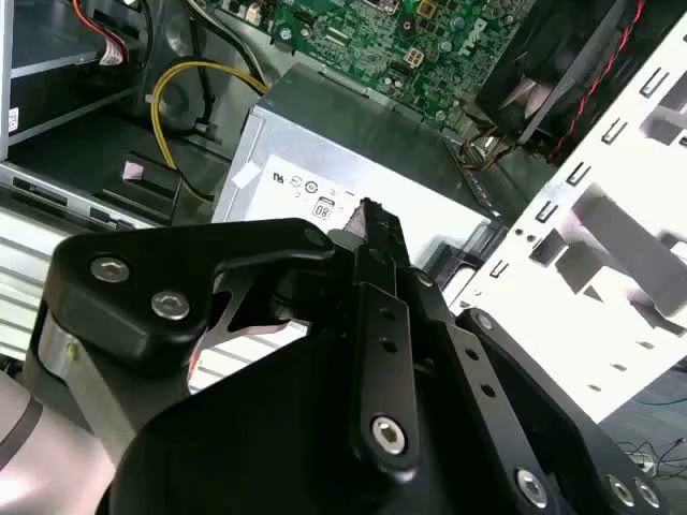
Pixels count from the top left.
Can you tell if point (555, 365) is more than 21 centimetres away from the camera? (Y/N)
Y
How far apart, point to point, are point (370, 445) and point (408, 436)?
0.8 centimetres
Along the viewing direction, how far away is point (206, 153)?
36.2 centimetres
How far does the camera sit from point (408, 436)?
6.7 centimetres
